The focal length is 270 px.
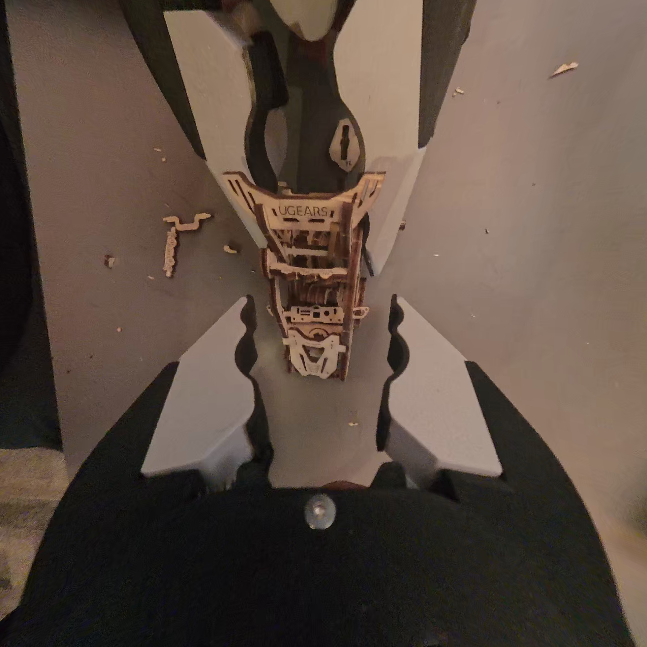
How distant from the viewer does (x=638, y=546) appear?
0.164 m

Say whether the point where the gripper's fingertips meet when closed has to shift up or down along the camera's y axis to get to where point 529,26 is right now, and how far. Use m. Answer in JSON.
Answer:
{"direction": "up", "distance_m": 0.141}

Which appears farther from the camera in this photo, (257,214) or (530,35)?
(530,35)

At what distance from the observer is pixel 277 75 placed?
0.106m

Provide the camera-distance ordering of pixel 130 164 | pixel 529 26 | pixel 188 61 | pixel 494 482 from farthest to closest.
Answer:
pixel 130 164 → pixel 529 26 → pixel 188 61 → pixel 494 482

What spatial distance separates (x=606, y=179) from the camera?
0.477 feet

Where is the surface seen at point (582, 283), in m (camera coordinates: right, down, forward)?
(0.145, -0.022, 0.153)

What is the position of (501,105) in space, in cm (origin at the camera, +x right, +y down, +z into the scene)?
(9.8, -11.9, 14.8)

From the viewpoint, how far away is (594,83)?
0.464 feet

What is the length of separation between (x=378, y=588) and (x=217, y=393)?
5.7 cm

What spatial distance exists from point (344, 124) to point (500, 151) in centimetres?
8.9

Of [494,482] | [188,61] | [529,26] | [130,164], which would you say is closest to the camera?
[494,482]

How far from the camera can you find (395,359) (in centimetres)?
10.5

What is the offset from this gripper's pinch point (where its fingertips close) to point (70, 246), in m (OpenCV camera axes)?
(-0.179, -0.040, 0.040)

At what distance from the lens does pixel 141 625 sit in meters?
0.038

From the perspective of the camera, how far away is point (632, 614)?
16.9 centimetres

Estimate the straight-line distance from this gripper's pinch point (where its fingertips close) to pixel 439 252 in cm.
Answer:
7.4

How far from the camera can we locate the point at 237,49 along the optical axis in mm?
84

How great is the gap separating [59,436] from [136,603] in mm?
319

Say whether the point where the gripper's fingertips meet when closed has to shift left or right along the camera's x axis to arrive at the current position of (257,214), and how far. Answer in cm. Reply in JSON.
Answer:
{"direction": "left", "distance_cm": 2.6}

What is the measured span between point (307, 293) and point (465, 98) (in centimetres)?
14.0

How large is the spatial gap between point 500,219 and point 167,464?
0.188m

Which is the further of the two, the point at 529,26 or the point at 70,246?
the point at 70,246

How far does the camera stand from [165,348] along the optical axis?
0.191 m

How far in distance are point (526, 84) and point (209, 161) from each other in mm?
171

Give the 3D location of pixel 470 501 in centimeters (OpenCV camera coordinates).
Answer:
(2.9, 3.6, 5.4)

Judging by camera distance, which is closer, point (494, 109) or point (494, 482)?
point (494, 482)
